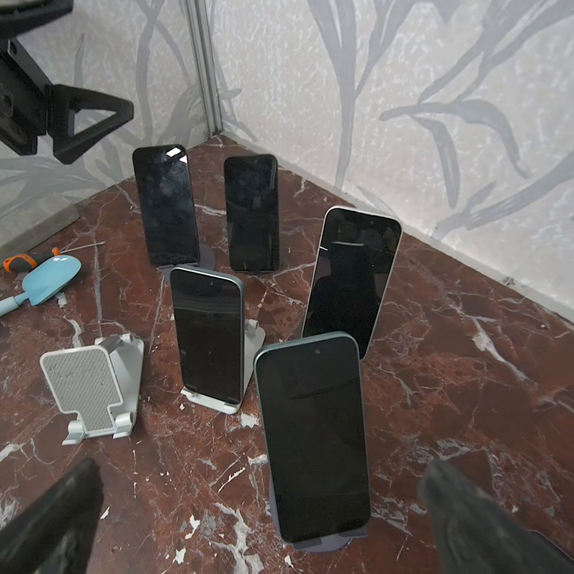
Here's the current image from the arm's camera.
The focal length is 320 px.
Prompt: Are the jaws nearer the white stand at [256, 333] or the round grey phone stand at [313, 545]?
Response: The round grey phone stand.

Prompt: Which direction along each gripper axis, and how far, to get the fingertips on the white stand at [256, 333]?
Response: 1 mm to the right, then 146 mm down, then 284 mm forward.

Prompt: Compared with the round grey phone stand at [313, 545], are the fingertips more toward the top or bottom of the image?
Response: Top.

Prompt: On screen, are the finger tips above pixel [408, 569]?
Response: Yes.

